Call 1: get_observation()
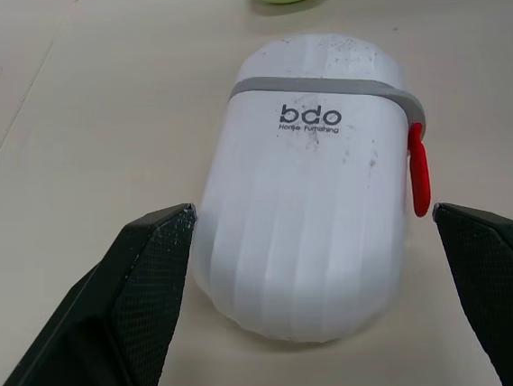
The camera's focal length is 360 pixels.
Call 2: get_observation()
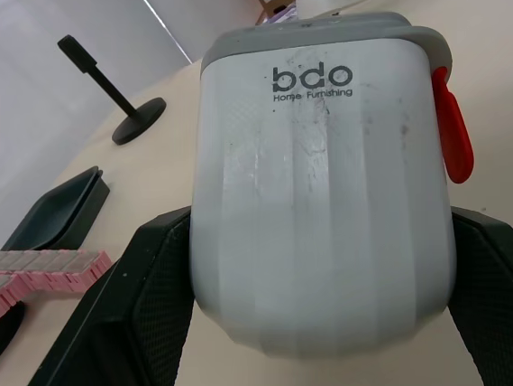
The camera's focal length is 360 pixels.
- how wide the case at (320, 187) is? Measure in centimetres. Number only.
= 5.8
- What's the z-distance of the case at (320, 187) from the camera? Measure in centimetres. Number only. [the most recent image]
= 7.4
